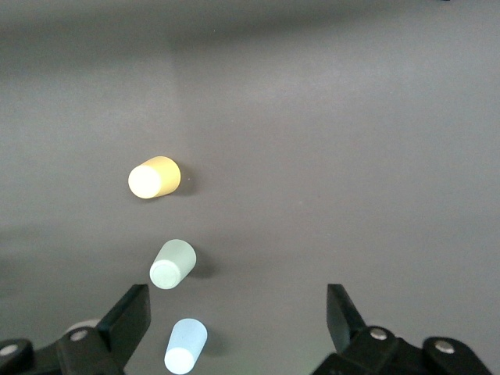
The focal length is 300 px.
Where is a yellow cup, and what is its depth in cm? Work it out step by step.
Location: (155, 179)
Edge pixels: (146, 161), (162, 195)
Size in pixels = √((162 − 146)² + (195 − 161)²) = 38 px
Actual size ≈ 6.4 cm
Distance = focal length × actual size ÷ size in pixels = 300 × 6.4 ÷ 38 = 50.5 cm
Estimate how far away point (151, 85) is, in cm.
56.2
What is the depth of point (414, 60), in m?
0.540
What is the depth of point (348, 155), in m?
0.574
